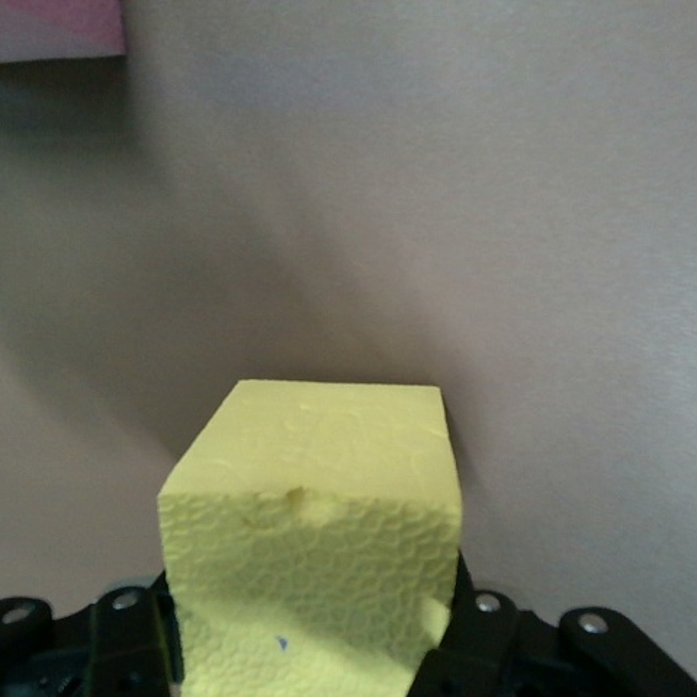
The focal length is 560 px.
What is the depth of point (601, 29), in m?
0.132
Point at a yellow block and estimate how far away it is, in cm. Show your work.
Position in the image: (310, 508)
Endpoints: (163, 538), (458, 538)
Size in pixels = 458 − 163 = 295 px
True size ≈ 5.8 cm
Depth = focal length × true size / size in pixels = 560 × 5.8 / 295 = 11.0 cm
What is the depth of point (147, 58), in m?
0.154
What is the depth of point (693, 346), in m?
0.148
